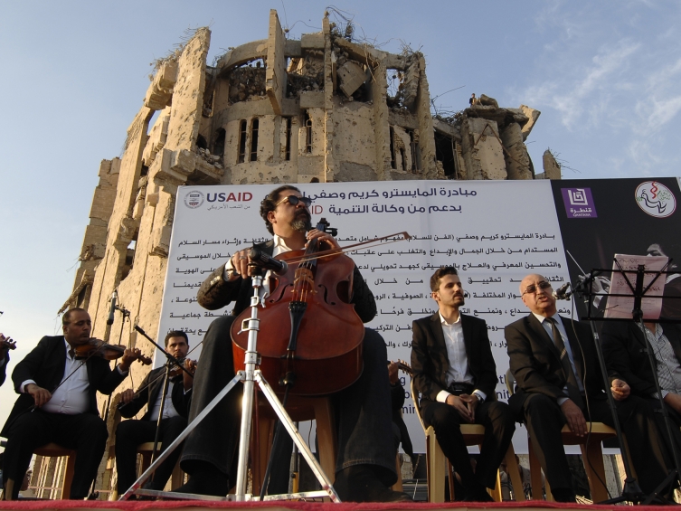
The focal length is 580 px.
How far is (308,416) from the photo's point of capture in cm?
289

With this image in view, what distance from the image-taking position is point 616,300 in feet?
12.1

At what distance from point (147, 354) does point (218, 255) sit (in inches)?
227

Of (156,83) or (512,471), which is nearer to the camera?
(512,471)

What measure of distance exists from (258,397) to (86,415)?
208 cm

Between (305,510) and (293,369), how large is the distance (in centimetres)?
100

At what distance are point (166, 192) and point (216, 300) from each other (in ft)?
36.3

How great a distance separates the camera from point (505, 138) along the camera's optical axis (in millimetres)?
22111

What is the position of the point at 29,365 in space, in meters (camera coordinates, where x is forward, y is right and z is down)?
(4.20, -2.32, 0.82)

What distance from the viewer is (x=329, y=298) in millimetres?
2719

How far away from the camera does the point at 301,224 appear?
3323 mm

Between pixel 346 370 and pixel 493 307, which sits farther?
pixel 493 307

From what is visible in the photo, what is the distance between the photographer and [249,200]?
25.8ft

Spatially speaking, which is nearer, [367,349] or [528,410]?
[367,349]

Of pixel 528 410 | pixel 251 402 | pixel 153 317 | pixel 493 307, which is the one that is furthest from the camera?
pixel 153 317

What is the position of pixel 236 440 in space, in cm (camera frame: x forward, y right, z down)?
(249, -45, 81)

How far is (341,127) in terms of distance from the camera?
1752cm

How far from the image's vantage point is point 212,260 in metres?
7.40

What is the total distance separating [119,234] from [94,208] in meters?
6.05

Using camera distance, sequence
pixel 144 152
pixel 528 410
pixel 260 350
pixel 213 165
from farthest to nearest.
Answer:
pixel 144 152, pixel 213 165, pixel 528 410, pixel 260 350

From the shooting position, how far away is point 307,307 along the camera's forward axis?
253cm

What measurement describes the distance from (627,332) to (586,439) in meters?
0.90

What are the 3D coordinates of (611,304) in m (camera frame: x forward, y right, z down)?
(3.70, 1.70, 0.31)
